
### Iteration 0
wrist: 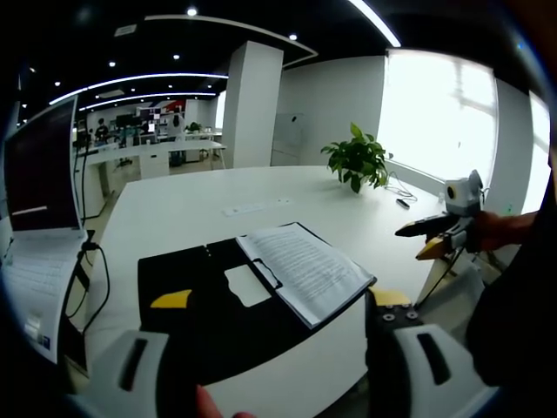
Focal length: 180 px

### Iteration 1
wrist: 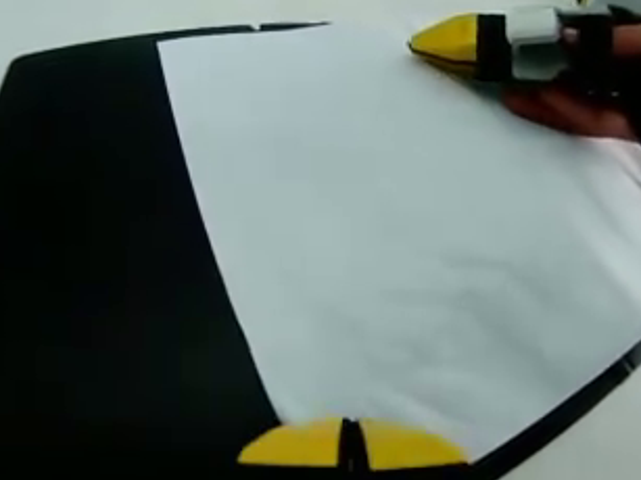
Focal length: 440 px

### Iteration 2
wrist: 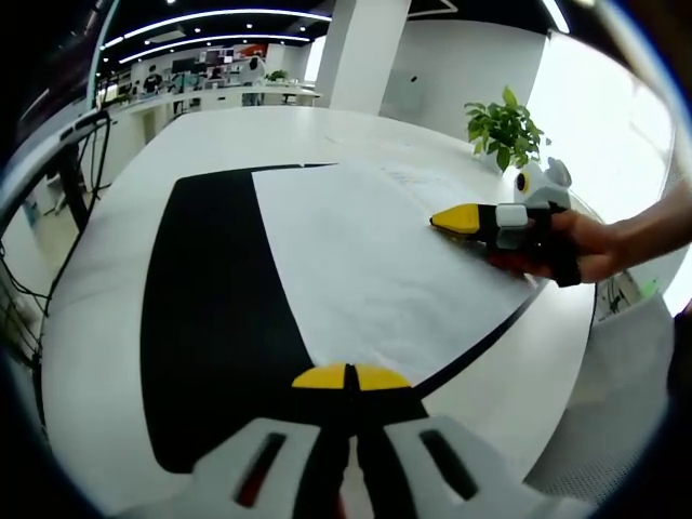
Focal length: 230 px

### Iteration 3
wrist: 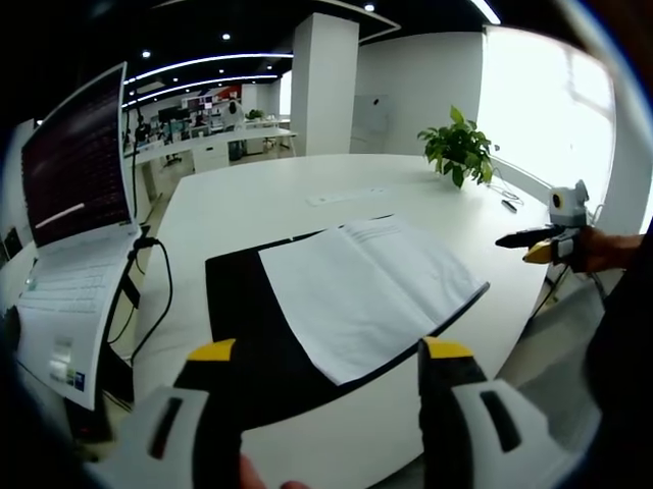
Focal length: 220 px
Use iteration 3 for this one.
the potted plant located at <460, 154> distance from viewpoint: 762 mm
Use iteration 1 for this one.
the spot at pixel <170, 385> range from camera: 126 mm

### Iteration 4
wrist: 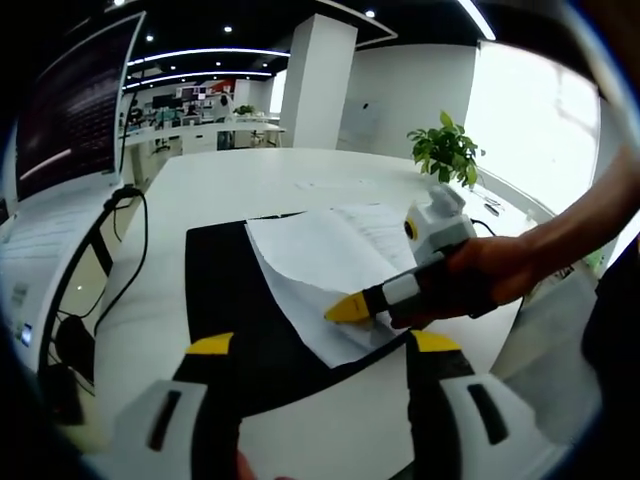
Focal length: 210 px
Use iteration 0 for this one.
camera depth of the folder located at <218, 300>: 296 mm

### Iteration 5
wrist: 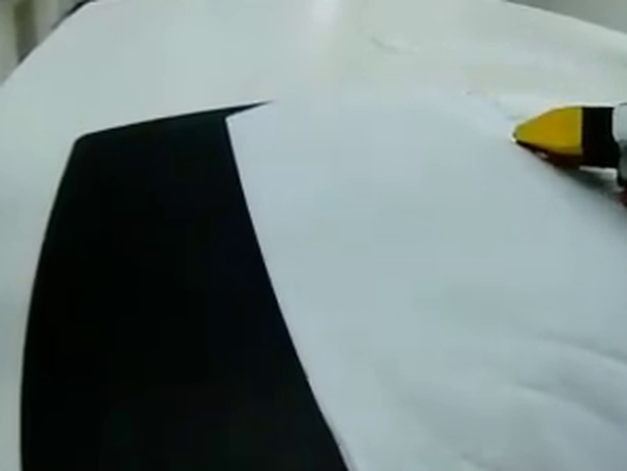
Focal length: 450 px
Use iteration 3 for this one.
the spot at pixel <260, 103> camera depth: 6143 mm
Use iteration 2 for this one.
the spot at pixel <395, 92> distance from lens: 2772 mm
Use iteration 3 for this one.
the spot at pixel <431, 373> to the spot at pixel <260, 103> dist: 8288 mm
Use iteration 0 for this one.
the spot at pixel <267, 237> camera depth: 490 mm
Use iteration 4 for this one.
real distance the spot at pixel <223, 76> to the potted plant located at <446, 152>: 7867 mm
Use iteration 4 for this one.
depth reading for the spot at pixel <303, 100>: 2366 mm
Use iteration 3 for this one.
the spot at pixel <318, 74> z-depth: 2158 mm
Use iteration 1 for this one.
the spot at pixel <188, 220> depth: 170 mm
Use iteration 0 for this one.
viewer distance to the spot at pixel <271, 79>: 2527 mm
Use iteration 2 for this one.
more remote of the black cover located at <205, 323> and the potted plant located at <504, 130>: the potted plant
